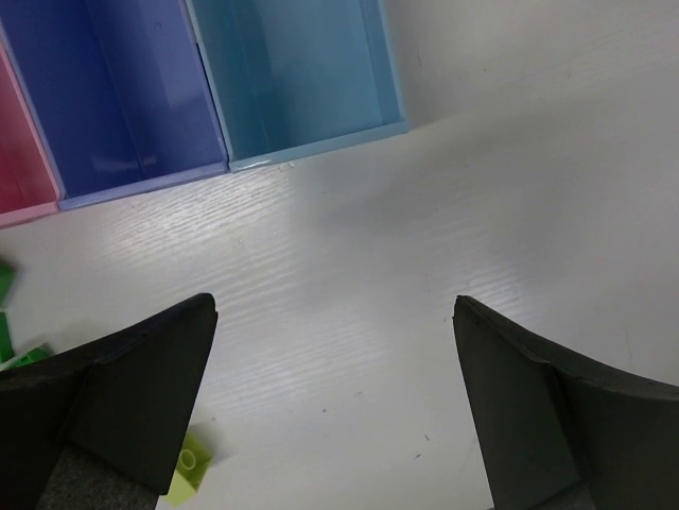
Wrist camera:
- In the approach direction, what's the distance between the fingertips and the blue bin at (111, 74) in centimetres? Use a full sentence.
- Moving straight along its axis, the tool tip reaches the level of the blue bin at (111, 74) after 14 centimeters.
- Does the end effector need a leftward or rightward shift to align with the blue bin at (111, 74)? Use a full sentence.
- In the photo, the blue bin at (111, 74) is found to the left of the gripper.
